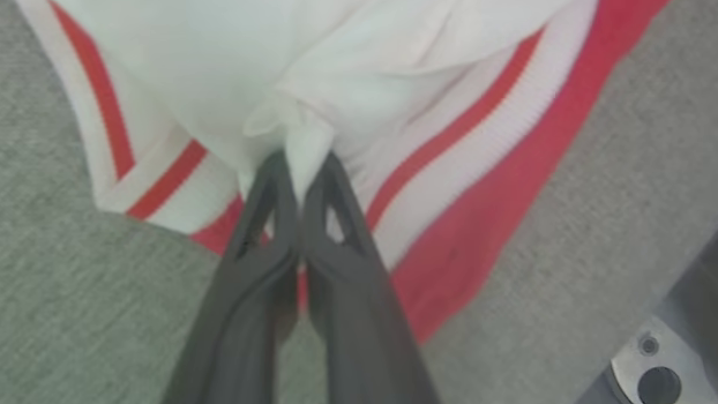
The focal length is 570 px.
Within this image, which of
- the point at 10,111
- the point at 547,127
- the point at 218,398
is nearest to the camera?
the point at 218,398

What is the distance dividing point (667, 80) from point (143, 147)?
109 millimetres

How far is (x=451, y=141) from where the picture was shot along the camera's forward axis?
111 mm

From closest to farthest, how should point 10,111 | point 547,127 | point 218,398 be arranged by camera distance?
point 218,398, point 10,111, point 547,127

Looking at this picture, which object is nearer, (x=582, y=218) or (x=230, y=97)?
(x=230, y=97)

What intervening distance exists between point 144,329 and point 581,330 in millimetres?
92

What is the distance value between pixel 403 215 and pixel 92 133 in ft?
0.198

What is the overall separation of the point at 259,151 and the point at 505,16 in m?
0.052

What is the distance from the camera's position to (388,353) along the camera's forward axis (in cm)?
6.6

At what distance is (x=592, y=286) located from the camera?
0.129 metres

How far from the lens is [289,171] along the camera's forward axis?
9.0cm

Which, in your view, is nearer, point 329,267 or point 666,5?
point 329,267

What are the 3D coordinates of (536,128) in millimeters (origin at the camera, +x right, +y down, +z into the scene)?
(37, -16, 118)

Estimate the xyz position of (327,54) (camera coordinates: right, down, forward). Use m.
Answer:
(-0.005, -0.026, 0.096)

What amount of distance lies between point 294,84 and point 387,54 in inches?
0.69

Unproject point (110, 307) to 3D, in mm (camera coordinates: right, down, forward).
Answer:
(-46, 19, 105)

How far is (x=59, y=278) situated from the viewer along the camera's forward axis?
102 millimetres

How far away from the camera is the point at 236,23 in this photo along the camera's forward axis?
0.319 feet

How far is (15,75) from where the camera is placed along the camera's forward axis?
0.094 meters

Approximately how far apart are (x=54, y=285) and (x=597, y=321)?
0.112 meters

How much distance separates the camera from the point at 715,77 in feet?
0.402

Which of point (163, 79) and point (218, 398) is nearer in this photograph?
point (218, 398)

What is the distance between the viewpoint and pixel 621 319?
0.134 m
